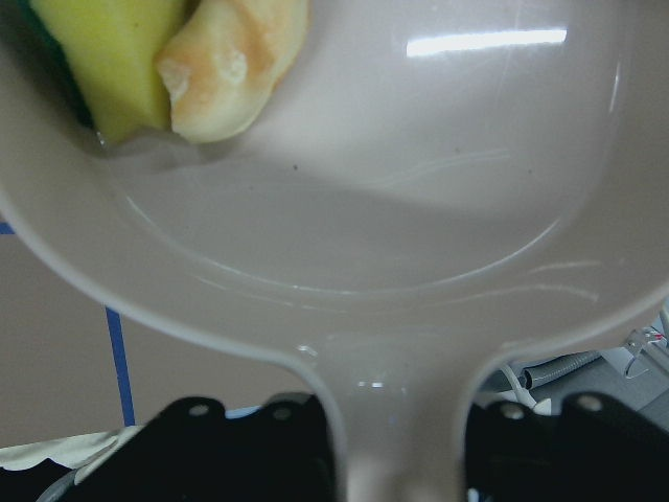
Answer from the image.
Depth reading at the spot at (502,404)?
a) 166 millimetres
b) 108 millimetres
b)
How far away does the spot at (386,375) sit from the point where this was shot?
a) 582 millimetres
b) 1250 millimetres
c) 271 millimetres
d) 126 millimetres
d)
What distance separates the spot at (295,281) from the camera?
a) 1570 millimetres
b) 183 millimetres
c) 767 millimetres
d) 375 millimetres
b)
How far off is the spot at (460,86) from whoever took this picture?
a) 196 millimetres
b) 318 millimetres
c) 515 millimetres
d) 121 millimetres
a)
